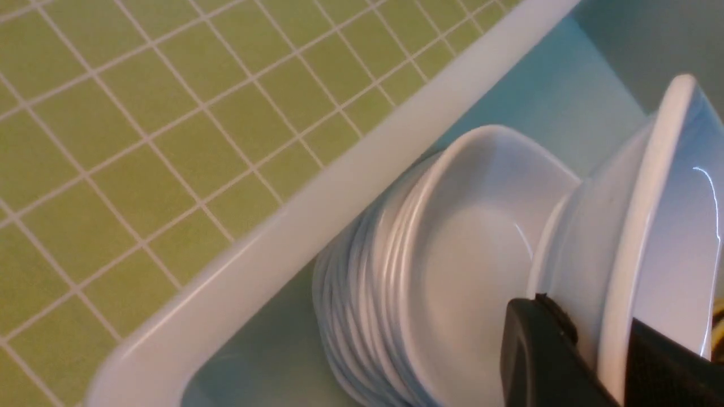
What distance separates point [214, 78] from the camera?
Answer:
About 0.315 meters
How far is point [71, 189] from me, looking through this camera?
Answer:
About 0.271 meters
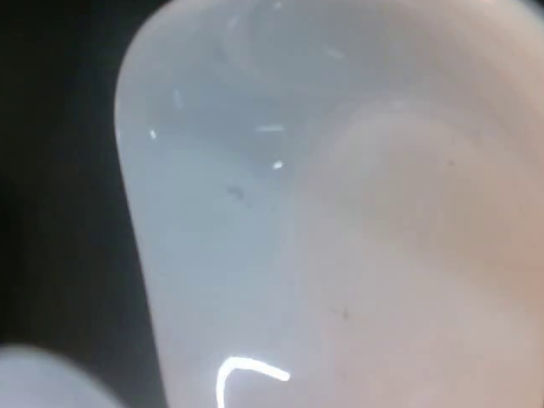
What distance separates point [255, 305] from the camera?
Answer:
About 0.199 meters
How far is point [155, 11] from me, looking through this camera?
Answer:
About 0.216 meters
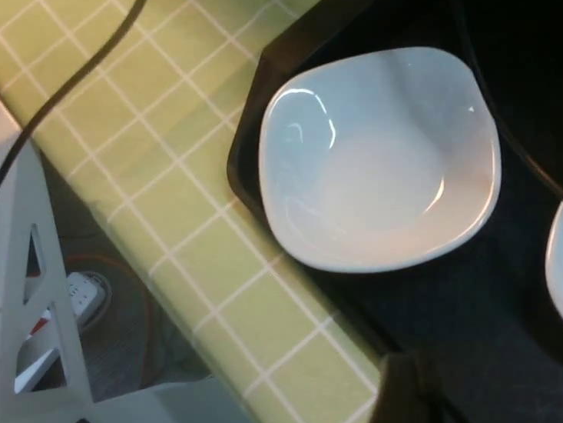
What distance separates point [75, 34] from the camera?
Answer:
About 0.510 meters
How far is point [139, 116] from me, looking through this camera?
Answer:
About 0.467 meters
